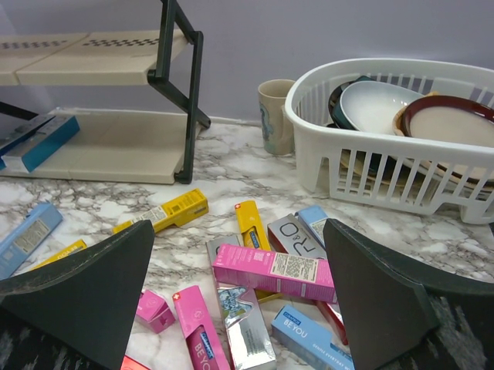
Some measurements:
Left or right in the image: which way should the teal-blue carton near column 299, row 333 be moved to line up with the gripper?
left
The matte yellow carton near column 187, row 207 doesn't move, so does the silver carton near column 251, row 347 have to travel farther from the camera or closer to the camera to get to it?
farther
In this photo, with respect to the matte yellow carton near column 187, row 207, does the teal-blue carton near column 299, row 333 appear left or right?
right
Work out the camera-relative left/right, up/down and forward/back move that takes the teal-blue carton near column 299, row 333 to the spot where the silver carton near column 251, row 347 is. (in cm) Positive means right and down and forward.
(-5.5, 1.0, -1.1)
